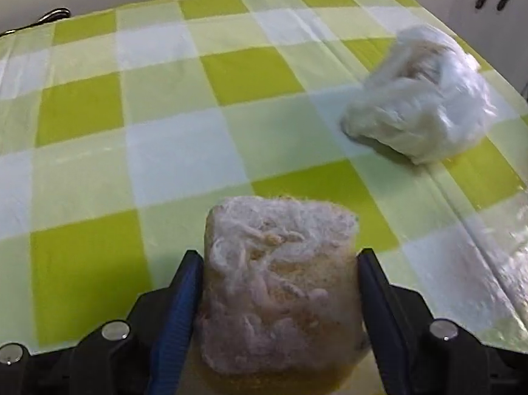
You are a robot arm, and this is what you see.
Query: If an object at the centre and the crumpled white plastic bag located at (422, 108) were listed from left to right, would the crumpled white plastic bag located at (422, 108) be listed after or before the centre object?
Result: after
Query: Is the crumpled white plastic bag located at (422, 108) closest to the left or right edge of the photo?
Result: right
